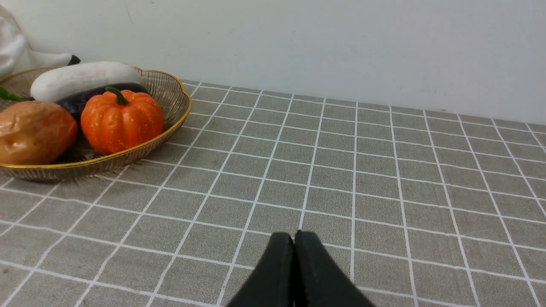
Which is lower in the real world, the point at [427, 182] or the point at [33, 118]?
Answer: the point at [427, 182]
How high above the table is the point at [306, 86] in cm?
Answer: 1.5 cm
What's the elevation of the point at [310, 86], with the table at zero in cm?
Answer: 1.6 cm
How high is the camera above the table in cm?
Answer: 24.0 cm
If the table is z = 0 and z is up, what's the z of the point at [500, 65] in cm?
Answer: 7.5 cm
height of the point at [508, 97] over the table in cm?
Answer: 3.2 cm
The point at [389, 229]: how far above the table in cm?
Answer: 0.0 cm
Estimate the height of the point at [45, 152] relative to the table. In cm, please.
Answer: 3.1 cm
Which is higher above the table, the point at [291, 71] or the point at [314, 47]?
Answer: the point at [314, 47]
